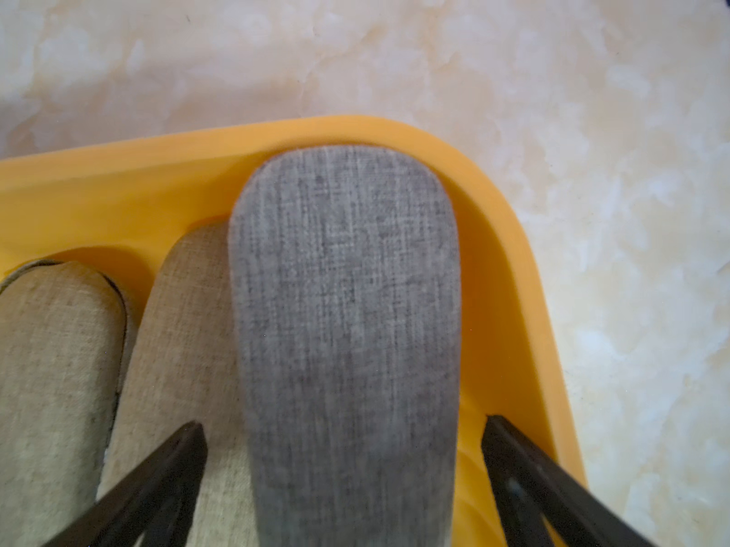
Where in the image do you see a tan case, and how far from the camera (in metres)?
(182, 354), 0.104 metres

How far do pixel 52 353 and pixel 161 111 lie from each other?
0.371 ft

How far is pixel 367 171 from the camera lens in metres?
0.080

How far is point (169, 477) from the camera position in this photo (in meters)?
0.075

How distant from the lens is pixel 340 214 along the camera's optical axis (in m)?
0.079

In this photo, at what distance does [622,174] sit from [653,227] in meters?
0.032

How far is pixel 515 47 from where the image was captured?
0.173 m

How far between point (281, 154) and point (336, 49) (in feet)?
0.379

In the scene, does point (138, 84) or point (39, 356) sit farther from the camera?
point (138, 84)

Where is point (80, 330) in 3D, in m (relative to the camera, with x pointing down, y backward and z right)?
(0.021, -0.114, -0.112)

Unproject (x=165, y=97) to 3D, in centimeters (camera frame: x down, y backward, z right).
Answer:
(-8.4, -14.8, -10.2)

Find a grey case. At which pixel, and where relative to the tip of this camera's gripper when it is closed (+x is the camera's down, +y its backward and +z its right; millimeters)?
[344, 308], offset (-40, 16, 0)

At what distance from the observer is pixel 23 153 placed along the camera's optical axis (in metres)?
0.138

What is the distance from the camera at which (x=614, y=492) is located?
0.167 meters

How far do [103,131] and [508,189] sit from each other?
20.9 centimetres

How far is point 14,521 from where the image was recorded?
10.2cm

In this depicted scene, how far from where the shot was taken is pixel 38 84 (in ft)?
0.463

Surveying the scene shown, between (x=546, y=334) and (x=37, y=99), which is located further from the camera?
(x=37, y=99)

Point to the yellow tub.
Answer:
(107,161)

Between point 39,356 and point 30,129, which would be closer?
point 39,356
